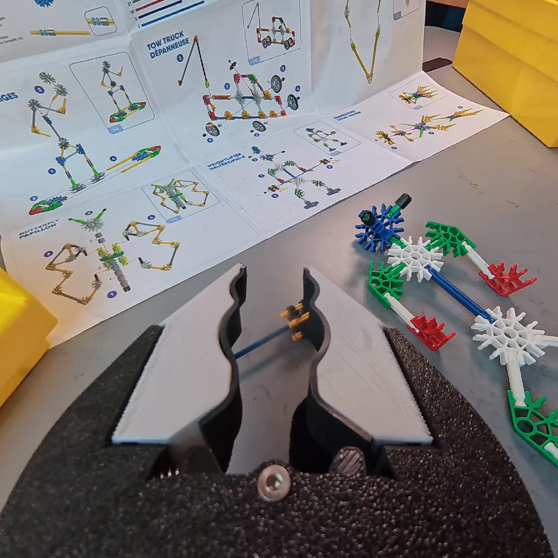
Operator: How far does the camera sit from the grey table @ (494,186), in m?
Robot: 0.294 m
Operator: Tell me how far into the scene the point at (477,394) sits, measured from the camera. [m]
Robot: 0.165 m
Operator: Distance from camera to the white folded instruction sheet @ (195,142): does it exceed 0.2 m? Answer yes or no.
Robot: Yes
Operator: whether the point at (404,380) is farther from the viewer than the thin blue rod @ (259,343)
Answer yes or no.
Robot: No
Operator: Work out how far the point at (150,191) is from the camera's viewpoint. [m]
Robot: 0.294 m
Operator: Give me the range from the camera to the point at (259,402). [m]
Robot: 0.163 m
